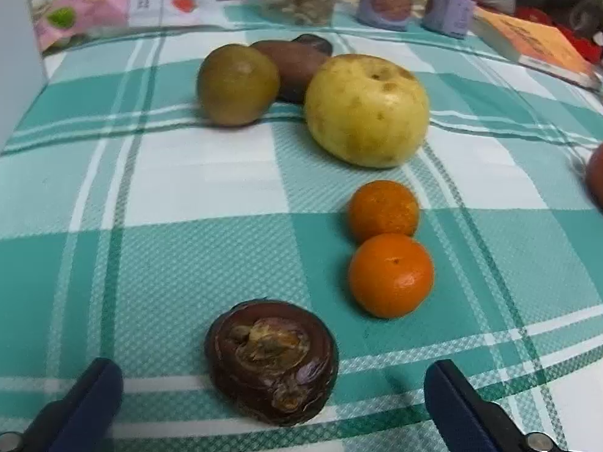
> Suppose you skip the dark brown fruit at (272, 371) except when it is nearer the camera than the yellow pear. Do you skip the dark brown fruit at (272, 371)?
No
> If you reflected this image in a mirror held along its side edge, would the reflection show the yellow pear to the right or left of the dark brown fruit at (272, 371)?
Left
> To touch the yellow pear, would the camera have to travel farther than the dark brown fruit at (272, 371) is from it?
Yes
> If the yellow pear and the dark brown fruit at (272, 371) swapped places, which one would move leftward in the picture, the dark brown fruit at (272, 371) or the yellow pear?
The yellow pear
